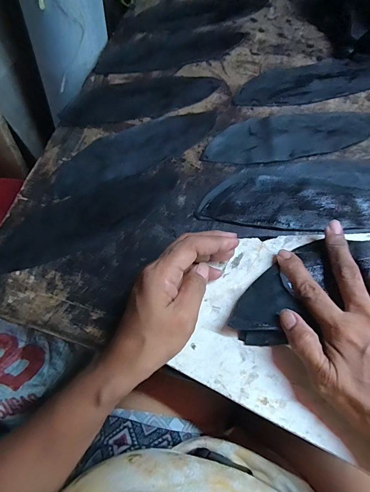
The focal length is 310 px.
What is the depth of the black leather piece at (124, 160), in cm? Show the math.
Opposite edges: (54, 180), (216, 120)
True size: about 21.4 cm
Apparent size = sqrt((216 - 54)^2 + (180 - 120)^2) = 173 px
Distance = focal length * true size / apparent size = 310 * 21.4 / 173 = 38.3 cm
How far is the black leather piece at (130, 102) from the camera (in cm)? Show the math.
Opposite edges: (63, 109), (216, 89)
True size: about 20.8 cm
Apparent size = sqrt((216 - 63)^2 + (109 - 89)^2) = 154 px
Distance = focal length * true size / apparent size = 310 * 20.8 / 154 = 41.9 cm
